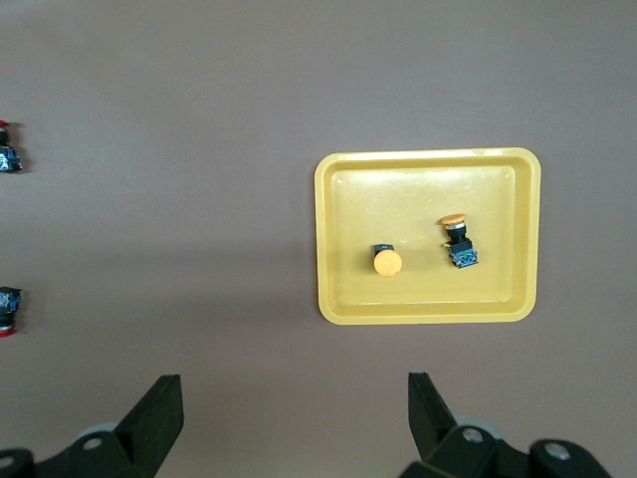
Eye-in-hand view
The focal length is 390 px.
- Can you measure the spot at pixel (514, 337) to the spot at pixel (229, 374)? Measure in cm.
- I'd say 47.5 cm.
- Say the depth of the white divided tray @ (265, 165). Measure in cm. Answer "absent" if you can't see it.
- absent
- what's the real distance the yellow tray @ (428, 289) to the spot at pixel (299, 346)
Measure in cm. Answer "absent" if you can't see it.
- 23.1 cm
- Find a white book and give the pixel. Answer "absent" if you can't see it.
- absent
